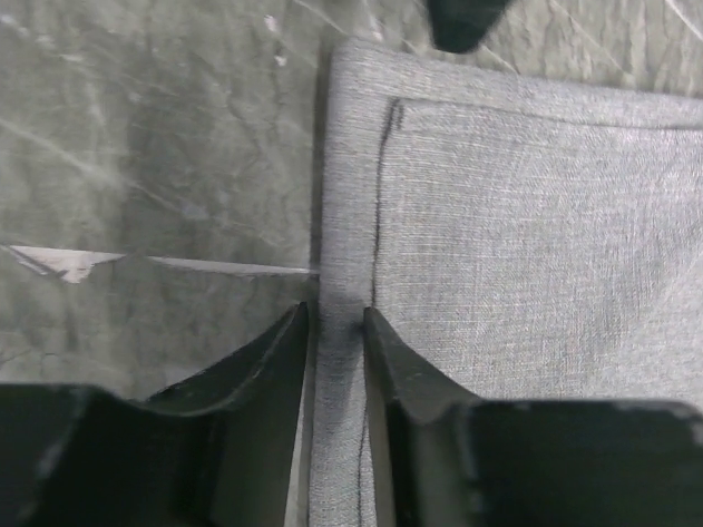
The depth at the point at (654,372) is 216 millimetres.
The depth at the bare table near (140,164) is 131 millimetres.
The depth at the point at (413,301) is 162 millimetres.
The depth at the point at (329,460) is 159 millimetres.
The depth at the point at (228,410) is 64 millimetres.
The depth at the point at (275,218) is 147 millimetres.
Looking at the point at (612,95) and the point at (450,382), the one further back is the point at (612,95).
